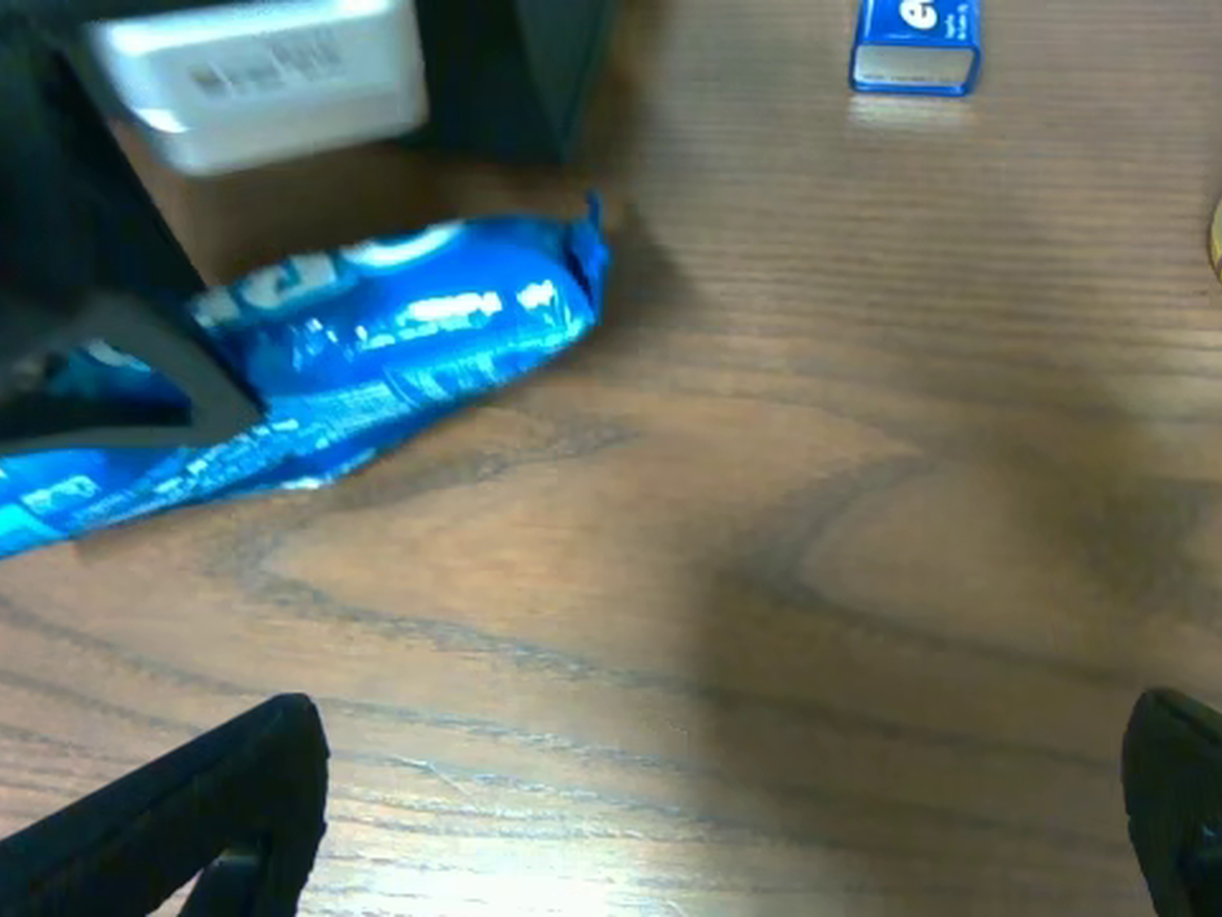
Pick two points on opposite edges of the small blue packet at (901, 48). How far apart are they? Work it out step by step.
Physical span ≈ 3.7 cm
Opposite edges: (854, 48), (978, 48)
Span in pixels = 978 - 854 = 124 px
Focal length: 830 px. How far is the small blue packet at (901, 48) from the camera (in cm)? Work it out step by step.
Depth = focal length × physical span / span in pixels = 830 × 3.7 / 124 = 24.8 cm
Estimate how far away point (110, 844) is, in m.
0.065
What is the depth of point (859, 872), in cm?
18.2
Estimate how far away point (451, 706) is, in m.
0.200
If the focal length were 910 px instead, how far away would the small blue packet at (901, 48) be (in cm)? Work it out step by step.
Depth = focal length × physical span / span in pixels = 910 × 3.7 / 124 = 27.2 cm
